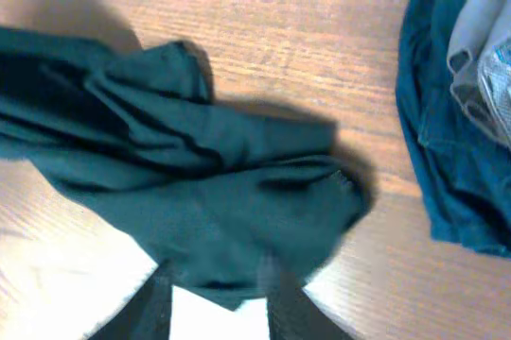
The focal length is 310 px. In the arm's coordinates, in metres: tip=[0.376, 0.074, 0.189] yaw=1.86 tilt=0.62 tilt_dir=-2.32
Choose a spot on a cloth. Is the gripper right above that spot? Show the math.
Cloth: pixel (202, 170)
Spot straight below the gripper: (291, 227)
Error right in the image ≈ -0.087 m
Error up in the image ≈ 0.053 m
Image right, in the arm's axes = (cos(yaw), sin(yaw)) = (cos(1.86), sin(1.86)) = (-0.285, 0.958)
Image up, in the arm's axes = (-sin(yaw), cos(yaw)) = (-0.958, -0.285)
Move = error right × image right + error up × image up = -0.087 × (-0.285, 0.958) + 0.053 × (-0.958, -0.285) = (-0.026, -0.098) m
Goal = tip + move = (0.376, 0.074) + (-0.026, -0.098) = (0.350, -0.024) m
Distance to move = √((-0.026)² + (-0.098)²) = 0.101 m
Lined up (within 0.02 m)? 0.101 ≥ 0.02, so no
